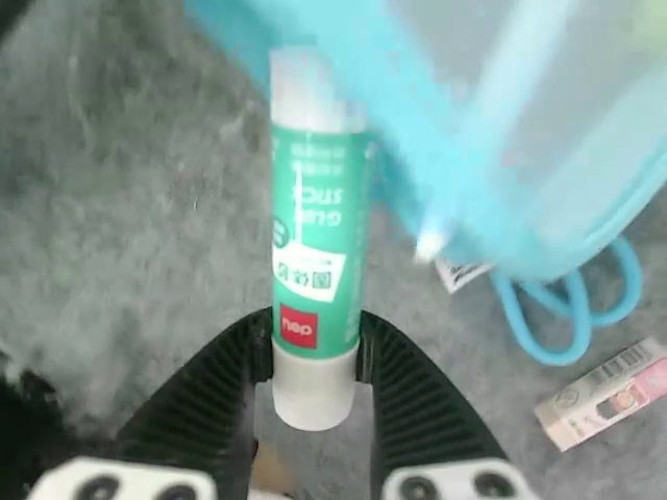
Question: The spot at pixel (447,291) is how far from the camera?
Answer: 19.3 centimetres

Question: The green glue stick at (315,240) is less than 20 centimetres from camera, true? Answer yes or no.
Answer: Yes

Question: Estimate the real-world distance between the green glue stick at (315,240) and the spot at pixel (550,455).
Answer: 20.0 centimetres

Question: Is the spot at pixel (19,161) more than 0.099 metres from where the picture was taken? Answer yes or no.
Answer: Yes

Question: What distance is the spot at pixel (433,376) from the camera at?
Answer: 10.4 centimetres

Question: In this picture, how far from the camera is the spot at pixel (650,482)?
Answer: 24.3 centimetres

